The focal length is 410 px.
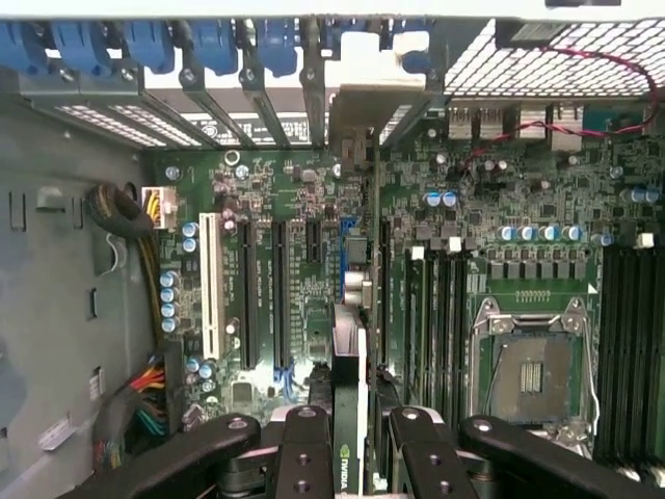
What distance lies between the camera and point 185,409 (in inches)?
9.85

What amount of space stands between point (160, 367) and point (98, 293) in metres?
0.058

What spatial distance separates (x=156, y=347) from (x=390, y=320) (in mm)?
142

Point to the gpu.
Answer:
[351, 343]

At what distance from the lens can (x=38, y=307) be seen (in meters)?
0.156

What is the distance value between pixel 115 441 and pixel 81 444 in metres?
0.014

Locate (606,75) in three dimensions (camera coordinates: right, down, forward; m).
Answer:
(0.121, -0.079, 0.177)

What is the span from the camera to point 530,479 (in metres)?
0.086

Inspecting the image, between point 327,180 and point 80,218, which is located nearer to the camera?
point 80,218

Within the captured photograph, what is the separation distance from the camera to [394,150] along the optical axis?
24.6cm

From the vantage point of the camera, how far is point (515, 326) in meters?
0.253

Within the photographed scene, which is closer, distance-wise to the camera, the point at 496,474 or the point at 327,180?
the point at 496,474

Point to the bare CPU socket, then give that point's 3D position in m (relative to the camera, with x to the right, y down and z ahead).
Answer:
(531, 365), at (0.126, 0.070, 0.256)

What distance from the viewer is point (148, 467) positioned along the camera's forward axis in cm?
8.1

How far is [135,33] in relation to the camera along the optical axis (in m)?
0.121

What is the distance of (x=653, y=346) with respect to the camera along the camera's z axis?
0.254 m

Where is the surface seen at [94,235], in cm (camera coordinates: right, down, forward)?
(-11.3, -0.9, 19.3)

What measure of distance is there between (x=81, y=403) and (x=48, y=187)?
0.096m

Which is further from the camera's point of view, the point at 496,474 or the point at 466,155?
the point at 466,155
